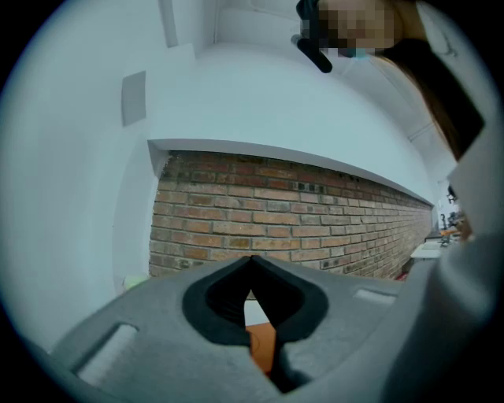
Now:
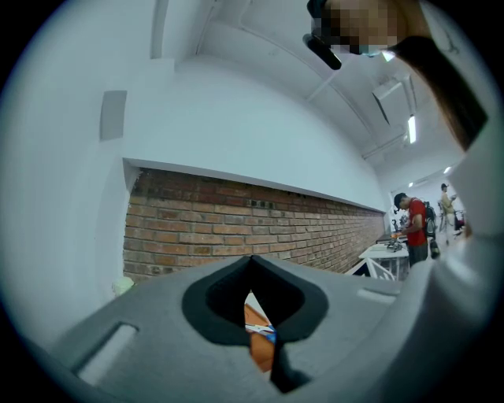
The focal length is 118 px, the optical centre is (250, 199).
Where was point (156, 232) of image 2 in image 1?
[186, 220]
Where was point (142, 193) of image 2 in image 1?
[171, 178]
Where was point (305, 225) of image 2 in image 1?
[360, 215]
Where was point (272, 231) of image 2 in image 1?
[324, 221]
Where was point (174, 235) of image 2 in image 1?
[207, 224]
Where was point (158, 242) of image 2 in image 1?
[188, 232]
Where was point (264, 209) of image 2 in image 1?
[313, 194]
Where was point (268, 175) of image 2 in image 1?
[319, 149]
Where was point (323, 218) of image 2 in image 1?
[378, 207]
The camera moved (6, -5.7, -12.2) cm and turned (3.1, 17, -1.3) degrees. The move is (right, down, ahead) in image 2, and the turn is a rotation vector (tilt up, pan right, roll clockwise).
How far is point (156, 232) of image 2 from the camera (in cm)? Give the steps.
In image 1: (186, 220)
Lens distortion: too large to triangulate
Depth by eye ≈ 49.6 cm
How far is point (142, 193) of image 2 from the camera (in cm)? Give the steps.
In image 1: (171, 178)
Lens distortion: too large to triangulate
Depth by eye ≈ 50.8 cm
